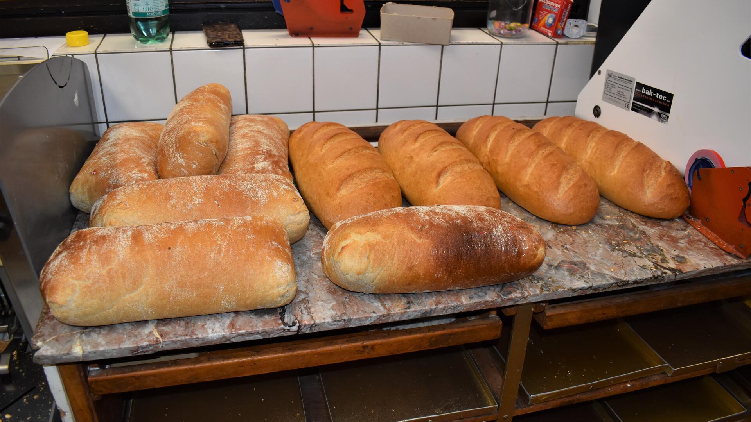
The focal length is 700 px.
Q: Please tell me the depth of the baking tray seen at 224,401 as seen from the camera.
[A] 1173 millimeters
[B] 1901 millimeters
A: [A]
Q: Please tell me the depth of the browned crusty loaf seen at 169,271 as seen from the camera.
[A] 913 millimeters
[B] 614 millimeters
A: [A]
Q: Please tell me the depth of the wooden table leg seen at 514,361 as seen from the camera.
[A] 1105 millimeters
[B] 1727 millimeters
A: [A]
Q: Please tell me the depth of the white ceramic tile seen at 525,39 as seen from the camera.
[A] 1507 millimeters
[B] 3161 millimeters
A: [A]
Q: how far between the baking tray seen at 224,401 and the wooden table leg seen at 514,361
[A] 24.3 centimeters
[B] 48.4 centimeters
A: [B]
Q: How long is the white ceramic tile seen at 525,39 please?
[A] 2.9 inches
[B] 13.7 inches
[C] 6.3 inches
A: [C]
